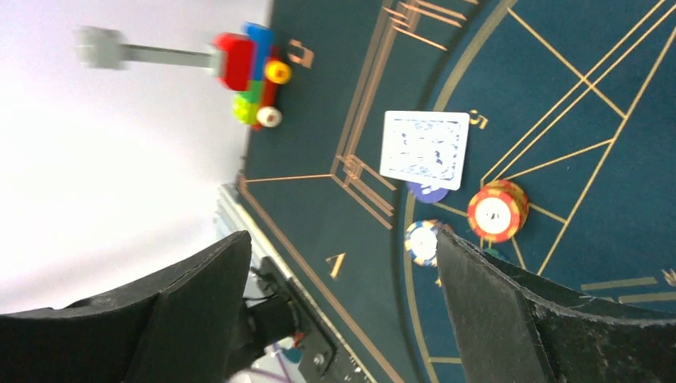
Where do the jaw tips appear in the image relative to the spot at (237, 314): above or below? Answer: The jaw tips appear above the spot at (237, 314) in the image.
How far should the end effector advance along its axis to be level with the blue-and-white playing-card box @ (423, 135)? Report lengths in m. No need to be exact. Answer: About 0.17 meters along the axis.
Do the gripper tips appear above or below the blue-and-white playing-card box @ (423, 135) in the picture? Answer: The gripper tips appear below the blue-and-white playing-card box @ (423, 135) in the picture.
